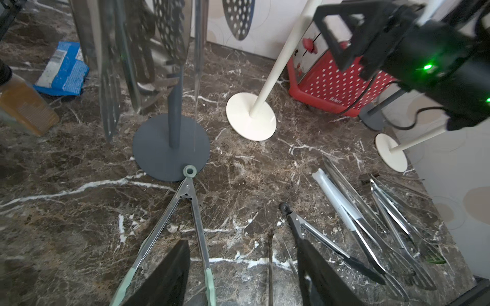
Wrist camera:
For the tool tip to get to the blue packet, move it 32 cm to the left, 6 cm up and 26 cm forward.
